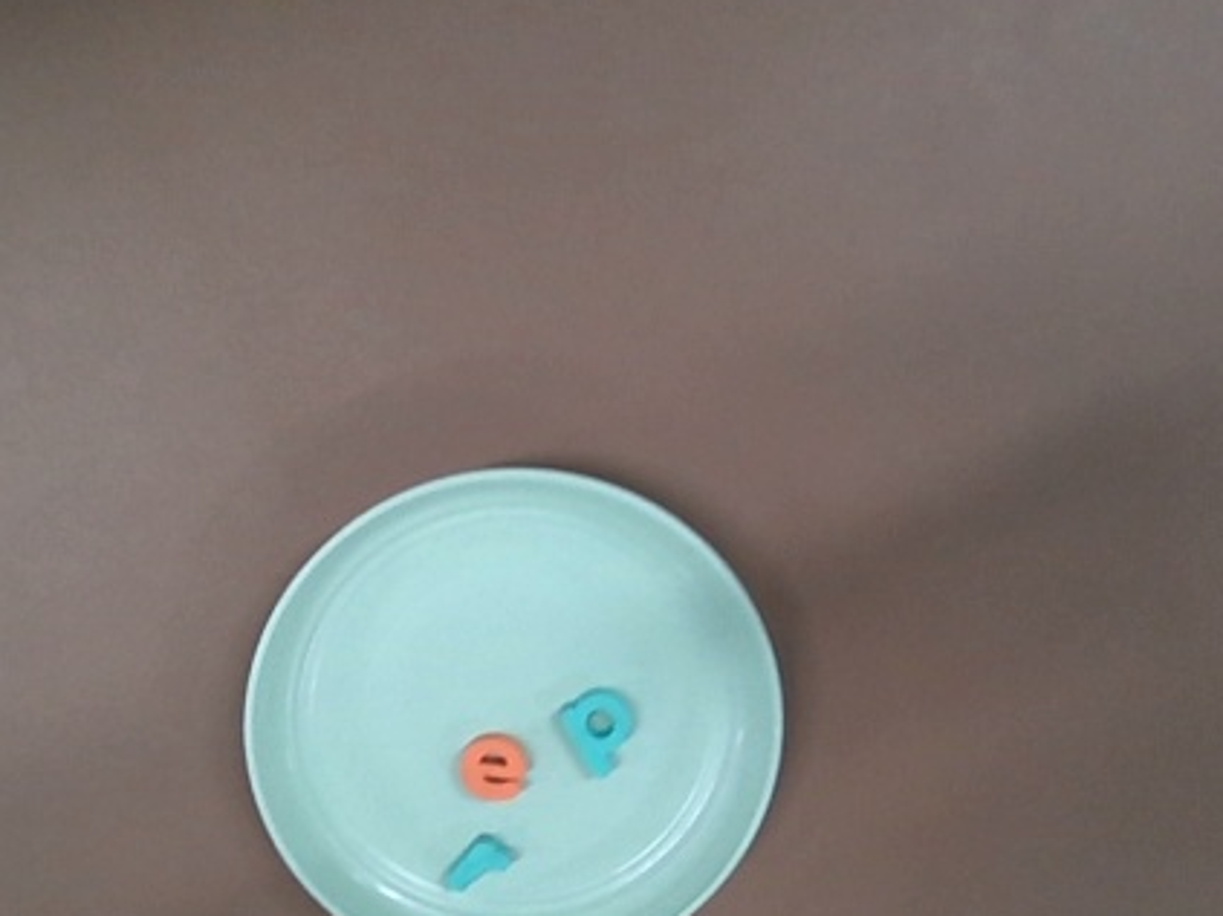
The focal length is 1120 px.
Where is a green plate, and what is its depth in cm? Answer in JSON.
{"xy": [484, 599], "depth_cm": 42.2}
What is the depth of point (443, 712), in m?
0.433
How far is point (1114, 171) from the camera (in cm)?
40.0
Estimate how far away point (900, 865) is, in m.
0.461
